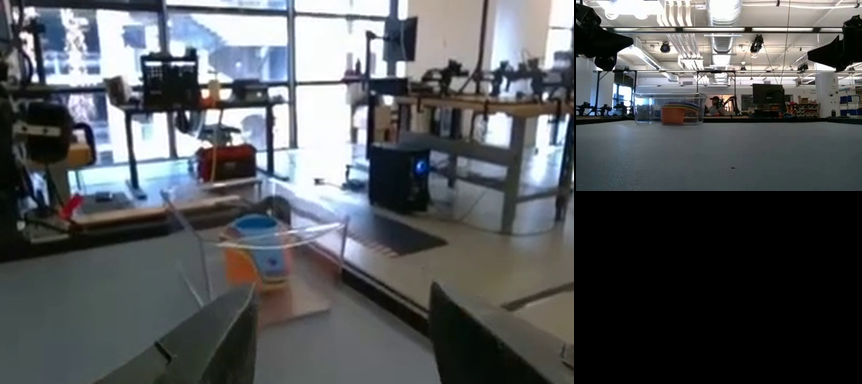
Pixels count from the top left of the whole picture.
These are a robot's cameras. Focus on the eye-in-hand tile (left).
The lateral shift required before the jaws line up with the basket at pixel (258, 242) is 6 cm left.
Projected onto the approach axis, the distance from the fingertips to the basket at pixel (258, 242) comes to 38 cm.
